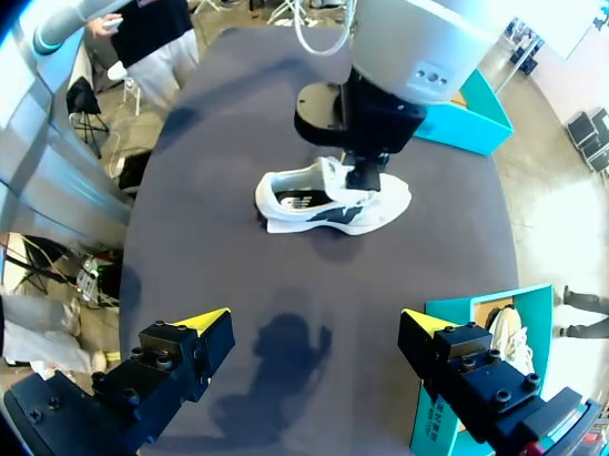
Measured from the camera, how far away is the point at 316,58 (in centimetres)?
60.8

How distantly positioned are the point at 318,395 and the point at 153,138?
182.4 cm

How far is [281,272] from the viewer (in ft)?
1.36

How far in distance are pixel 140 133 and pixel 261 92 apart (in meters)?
1.51

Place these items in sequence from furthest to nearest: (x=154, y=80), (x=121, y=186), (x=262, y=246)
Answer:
(x=121, y=186) > (x=154, y=80) > (x=262, y=246)

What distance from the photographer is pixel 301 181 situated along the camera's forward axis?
400mm

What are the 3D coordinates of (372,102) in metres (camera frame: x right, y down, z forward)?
(0.053, -0.100, 0.162)

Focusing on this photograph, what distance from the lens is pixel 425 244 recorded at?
1.448 ft

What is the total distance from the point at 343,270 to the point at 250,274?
0.559 feet

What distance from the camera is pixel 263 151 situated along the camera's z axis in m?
0.49

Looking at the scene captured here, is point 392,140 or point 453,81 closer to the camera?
point 453,81

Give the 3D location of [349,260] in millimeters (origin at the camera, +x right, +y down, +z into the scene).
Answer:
(84, 60, 426)

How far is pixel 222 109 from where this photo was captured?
52.4 cm

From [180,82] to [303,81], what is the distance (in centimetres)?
76.5

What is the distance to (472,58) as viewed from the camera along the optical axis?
3.40 inches

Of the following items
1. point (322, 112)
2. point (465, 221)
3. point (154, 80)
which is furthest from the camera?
point (154, 80)

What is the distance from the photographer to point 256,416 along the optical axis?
328 millimetres

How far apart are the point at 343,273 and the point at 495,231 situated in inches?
17.06

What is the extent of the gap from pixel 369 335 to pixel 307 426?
0.22m

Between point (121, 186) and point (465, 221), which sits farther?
point (121, 186)

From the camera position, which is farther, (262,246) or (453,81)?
(262,246)

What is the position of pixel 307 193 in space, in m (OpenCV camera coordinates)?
(0.006, -0.062, 0.418)

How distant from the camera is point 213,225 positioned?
0.43 m
